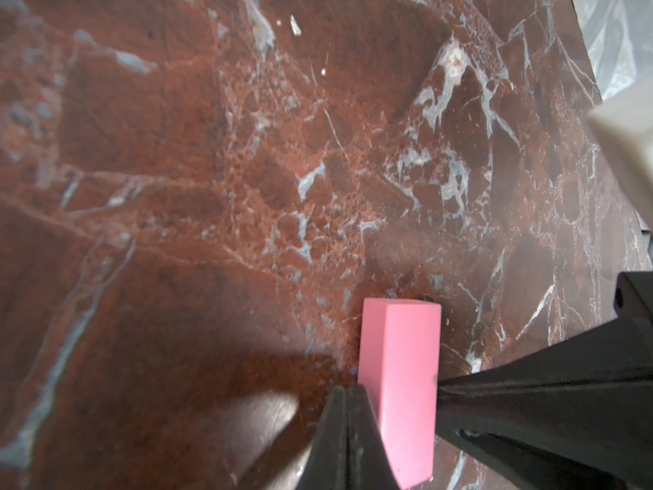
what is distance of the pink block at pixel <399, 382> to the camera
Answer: 9.4cm
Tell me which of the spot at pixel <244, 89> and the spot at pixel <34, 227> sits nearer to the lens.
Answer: the spot at pixel <34, 227>
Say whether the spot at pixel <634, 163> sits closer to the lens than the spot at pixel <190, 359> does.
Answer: yes
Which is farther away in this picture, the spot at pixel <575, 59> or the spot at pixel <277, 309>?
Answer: the spot at pixel <575, 59>
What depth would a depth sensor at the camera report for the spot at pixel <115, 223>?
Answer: 7.2cm
